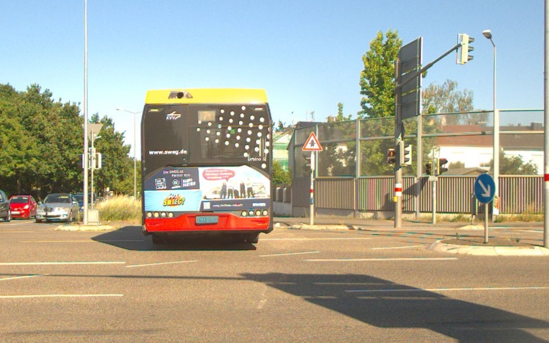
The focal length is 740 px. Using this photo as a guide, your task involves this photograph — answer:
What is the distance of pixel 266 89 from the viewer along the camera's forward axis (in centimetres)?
1414

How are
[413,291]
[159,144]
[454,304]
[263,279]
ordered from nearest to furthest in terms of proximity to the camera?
[454,304] → [413,291] → [263,279] → [159,144]

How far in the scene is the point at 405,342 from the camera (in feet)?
23.3

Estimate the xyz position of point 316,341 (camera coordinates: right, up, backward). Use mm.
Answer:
(395, -1547, -7103)

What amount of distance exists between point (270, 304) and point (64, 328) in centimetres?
258

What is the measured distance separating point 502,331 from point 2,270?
7.74 meters

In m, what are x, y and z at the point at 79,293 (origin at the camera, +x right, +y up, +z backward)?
(-2.54, -1.51, -9.55)

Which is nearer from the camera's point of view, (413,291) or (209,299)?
(209,299)

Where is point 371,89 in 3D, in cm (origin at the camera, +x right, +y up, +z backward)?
(564, 454, -4381)

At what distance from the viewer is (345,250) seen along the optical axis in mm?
14909

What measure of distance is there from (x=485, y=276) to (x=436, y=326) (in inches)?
152

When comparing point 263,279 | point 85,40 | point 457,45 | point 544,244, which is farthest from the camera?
point 85,40

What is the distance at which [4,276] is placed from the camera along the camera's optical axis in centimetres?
1099

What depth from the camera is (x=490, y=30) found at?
3542cm

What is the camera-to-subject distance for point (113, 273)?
446 inches

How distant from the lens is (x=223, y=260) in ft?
43.3

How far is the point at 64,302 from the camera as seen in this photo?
8.93m

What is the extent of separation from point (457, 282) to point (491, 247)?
14.1 ft

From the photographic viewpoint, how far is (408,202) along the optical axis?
4003cm

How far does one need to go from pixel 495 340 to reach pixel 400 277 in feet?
13.3

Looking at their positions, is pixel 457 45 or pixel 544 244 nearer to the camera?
pixel 544 244

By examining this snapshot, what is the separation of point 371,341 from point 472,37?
60.5 feet

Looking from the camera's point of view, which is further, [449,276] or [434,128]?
[434,128]
